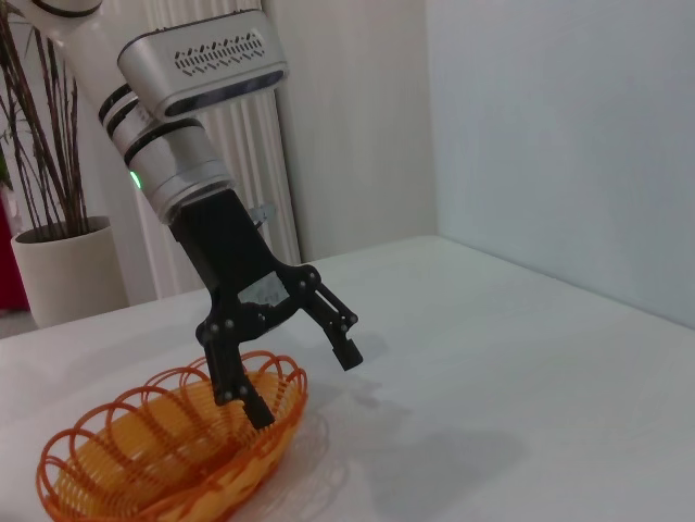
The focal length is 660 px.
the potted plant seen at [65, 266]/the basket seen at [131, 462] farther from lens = potted plant
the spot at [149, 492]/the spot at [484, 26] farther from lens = spot at [484, 26]
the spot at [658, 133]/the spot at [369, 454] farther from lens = spot at [658, 133]
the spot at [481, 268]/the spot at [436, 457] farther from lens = spot at [481, 268]
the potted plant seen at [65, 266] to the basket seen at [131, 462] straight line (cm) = 169.6
